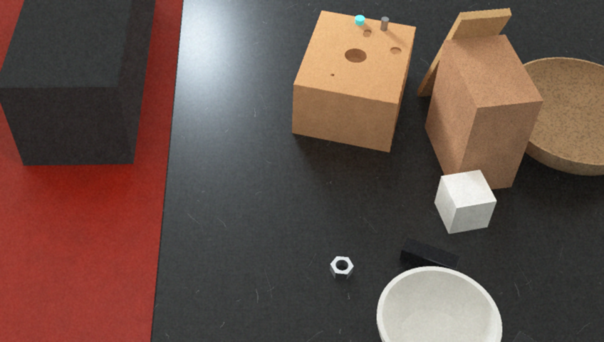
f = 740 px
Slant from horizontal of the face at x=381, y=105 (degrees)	89 degrees
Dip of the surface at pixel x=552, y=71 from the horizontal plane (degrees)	66 degrees
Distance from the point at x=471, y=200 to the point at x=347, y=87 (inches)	7.0 in
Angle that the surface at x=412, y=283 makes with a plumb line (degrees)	23 degrees
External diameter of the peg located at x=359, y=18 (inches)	0.4 in
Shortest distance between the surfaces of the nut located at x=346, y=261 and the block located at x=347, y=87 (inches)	6.2 in
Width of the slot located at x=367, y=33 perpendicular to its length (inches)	0.3 in
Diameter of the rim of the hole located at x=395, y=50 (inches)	0.5 in
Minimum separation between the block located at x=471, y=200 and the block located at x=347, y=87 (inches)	3.2 in
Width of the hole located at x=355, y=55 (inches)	1.0 in
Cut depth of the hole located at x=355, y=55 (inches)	0.5 in
